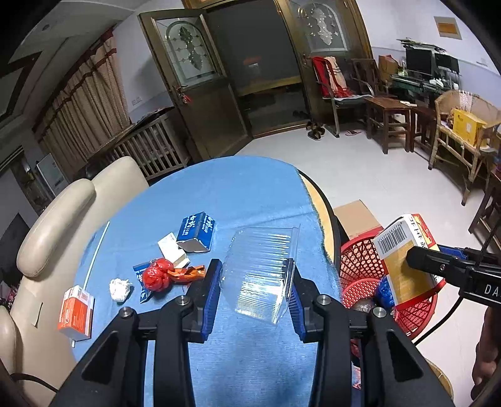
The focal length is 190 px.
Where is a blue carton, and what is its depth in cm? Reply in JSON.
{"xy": [197, 231], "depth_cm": 38.7}
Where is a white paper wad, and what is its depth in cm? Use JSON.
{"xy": [120, 289], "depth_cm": 33.7}
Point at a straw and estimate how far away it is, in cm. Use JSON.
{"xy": [95, 254], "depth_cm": 53.2}
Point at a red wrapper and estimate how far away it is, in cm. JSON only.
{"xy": [159, 275], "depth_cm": 31.2}
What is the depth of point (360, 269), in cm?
38.4
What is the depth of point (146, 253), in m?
0.450
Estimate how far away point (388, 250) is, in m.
0.156
